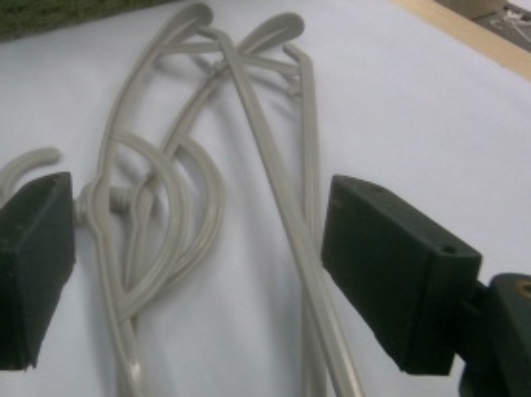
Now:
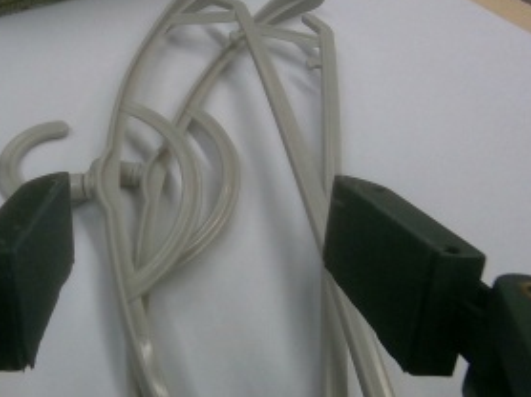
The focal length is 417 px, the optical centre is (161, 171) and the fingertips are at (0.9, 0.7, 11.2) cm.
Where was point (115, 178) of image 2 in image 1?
[105, 203]
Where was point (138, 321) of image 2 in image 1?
[127, 343]
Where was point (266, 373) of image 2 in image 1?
[250, 389]
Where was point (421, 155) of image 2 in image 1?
[394, 178]
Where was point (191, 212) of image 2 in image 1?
[178, 235]
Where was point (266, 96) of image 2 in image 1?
[248, 121]
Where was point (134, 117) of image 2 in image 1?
[123, 144]
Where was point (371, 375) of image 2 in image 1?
[346, 389]
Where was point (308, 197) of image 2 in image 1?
[288, 219]
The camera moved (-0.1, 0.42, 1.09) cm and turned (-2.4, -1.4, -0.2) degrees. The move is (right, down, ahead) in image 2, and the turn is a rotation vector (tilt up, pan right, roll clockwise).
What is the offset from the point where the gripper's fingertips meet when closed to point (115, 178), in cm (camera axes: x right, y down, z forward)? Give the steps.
In image 1: (105, 203)
Lens distortion: small
Corrected for the turn = (105, 203) rotated by (2.4, 1.4, 0.2) degrees = (115, 185)
Disparity in y = 185 - 178 = 7 px, too small to triangulate
Depth by eye ≈ 22.7 cm
Right of the camera = (x - centre x) * depth / focal length = (115 - 161) * 22.7 / 417 = -2.5 cm
Down from the camera = (y - centre y) * depth / focal length = (178 - 171) * 22.7 / 417 = 0.4 cm
From the fingertips = (right, down, depth) - fingertips = (-2.5, 0.4, 22.7) - (0.9, 0.7, 11.2) = (-3.4, -0.3, 11.5) cm
Is that point where the fingertips would close? no
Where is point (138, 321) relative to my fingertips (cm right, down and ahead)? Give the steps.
In image 1: (127, 343)
Lens distortion: small
Corrected for the turn = (127, 343) rotated by (2.4, 1.4, 0.2) degrees = (137, 323)
Disparity in y = 323 - 321 = 2 px, too small to triangulate
Depth by eye ≈ 18.3 cm
Right of the camera = (x - centre x) * depth / focal length = (138 - 161) * 18.3 / 417 = -1.0 cm
Down from the camera = (y - centre y) * depth / focal length = (321 - 171) * 18.3 / 417 = 6.6 cm
From the fingertips = (right, down, depth) - fingertips = (-1.0, 6.6, 18.3) - (0.9, 0.7, 11.2) = (-1.9, 5.9, 7.1) cm
Is that point where the fingertips would close? no
